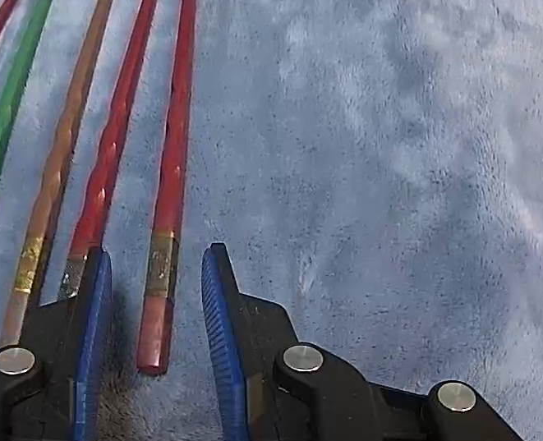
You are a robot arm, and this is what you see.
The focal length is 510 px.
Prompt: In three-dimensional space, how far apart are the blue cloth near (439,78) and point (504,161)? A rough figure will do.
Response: Roughly 0.04 meters

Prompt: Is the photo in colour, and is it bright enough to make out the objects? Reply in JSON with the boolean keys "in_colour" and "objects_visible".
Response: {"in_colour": true, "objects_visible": true}

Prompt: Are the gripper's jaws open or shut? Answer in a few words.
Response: They are open

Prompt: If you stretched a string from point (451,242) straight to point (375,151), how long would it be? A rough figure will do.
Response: Roughly 0.04 meters

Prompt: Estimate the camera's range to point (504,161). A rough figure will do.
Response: Roughly 0.15 meters

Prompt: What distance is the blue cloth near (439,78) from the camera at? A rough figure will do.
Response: Roughly 0.17 meters

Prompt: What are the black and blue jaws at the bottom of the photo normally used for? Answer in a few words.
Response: Gripping and picking up objects

